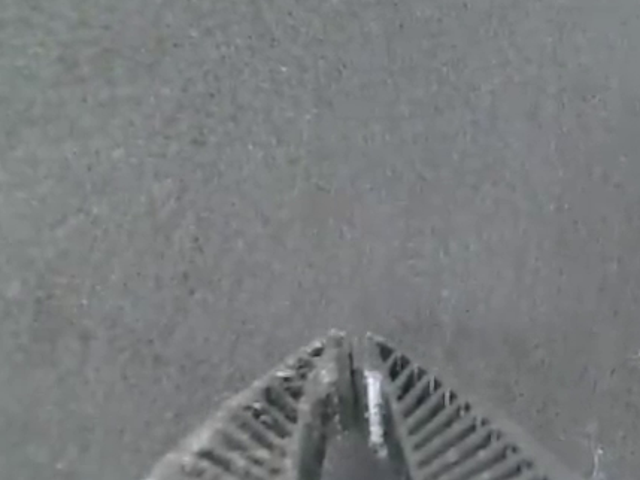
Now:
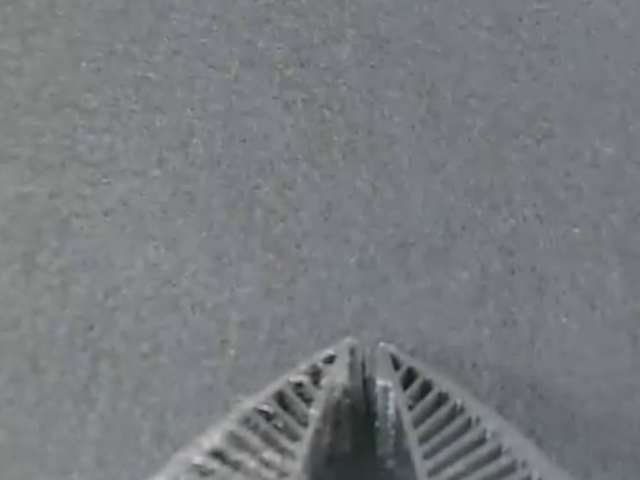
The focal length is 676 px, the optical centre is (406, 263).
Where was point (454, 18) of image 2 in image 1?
out of view
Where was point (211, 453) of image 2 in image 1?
moved
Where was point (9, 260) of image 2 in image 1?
out of view
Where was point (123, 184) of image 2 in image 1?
out of view
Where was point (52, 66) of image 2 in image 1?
out of view
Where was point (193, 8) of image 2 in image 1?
out of view
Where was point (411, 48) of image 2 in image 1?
out of view
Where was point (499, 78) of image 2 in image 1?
out of view
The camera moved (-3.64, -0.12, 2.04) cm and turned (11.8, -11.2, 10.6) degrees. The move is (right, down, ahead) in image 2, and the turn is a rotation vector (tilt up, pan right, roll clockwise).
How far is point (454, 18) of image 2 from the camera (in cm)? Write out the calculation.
In image 1: out of view, so can't triangulate
Depth by eye ≈ 16.6 cm
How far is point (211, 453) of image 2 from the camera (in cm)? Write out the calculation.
In image 1: it moved, so can't triangulate
Depth by eye ≈ 9.7 cm
